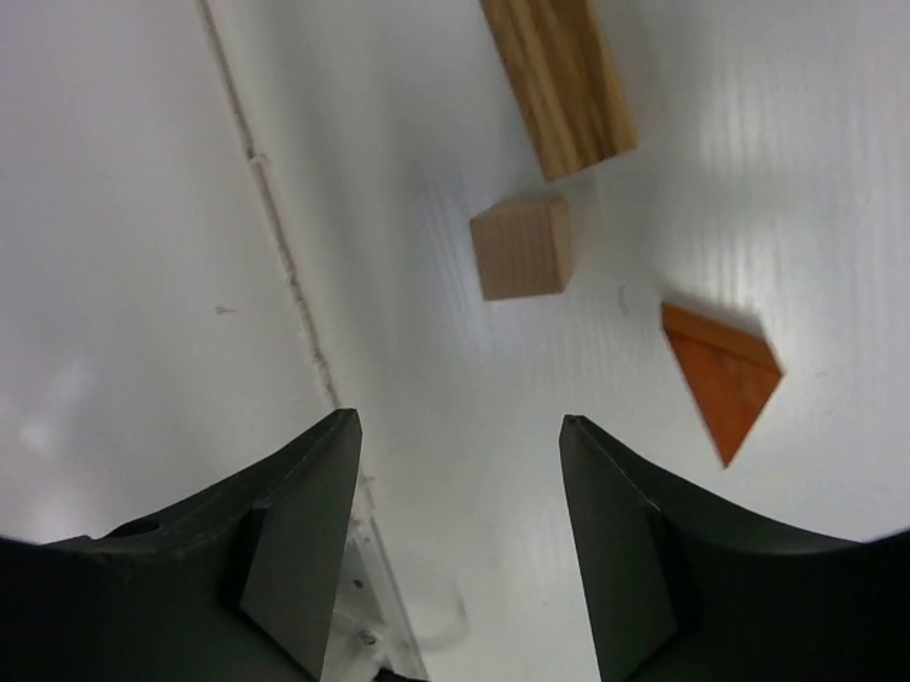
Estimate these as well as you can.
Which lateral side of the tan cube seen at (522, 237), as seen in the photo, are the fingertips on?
left
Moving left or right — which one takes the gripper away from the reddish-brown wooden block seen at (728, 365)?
left
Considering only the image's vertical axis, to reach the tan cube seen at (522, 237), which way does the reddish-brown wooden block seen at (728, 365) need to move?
up
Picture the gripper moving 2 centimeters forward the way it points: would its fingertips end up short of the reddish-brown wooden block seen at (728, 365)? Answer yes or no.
yes
